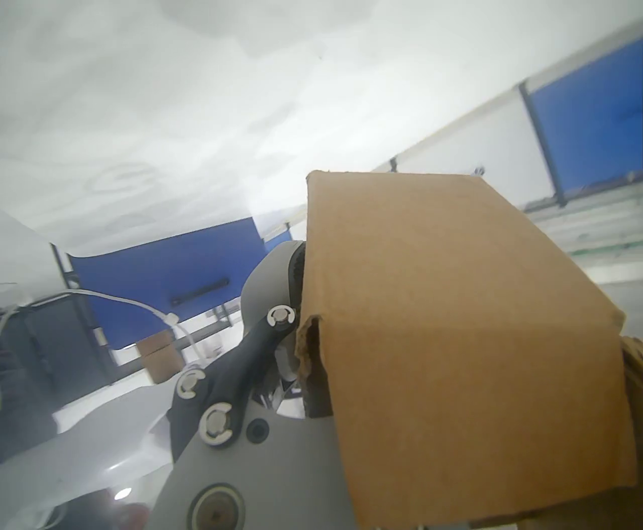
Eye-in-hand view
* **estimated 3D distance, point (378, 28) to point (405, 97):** 14.1 centimetres
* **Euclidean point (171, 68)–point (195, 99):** 3.1 centimetres
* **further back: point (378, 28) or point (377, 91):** Point (377, 91)
